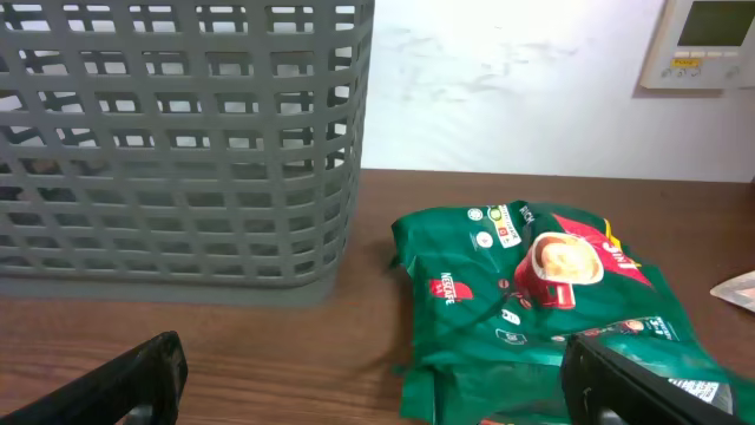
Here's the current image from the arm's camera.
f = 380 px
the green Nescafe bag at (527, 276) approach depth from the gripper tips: 6.5 inches.
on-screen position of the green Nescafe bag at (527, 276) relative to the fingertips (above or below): Above.
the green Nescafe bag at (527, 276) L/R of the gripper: Right.
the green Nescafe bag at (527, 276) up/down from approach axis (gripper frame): Down by 3.6 inches.
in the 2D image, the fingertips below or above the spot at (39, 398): Above.
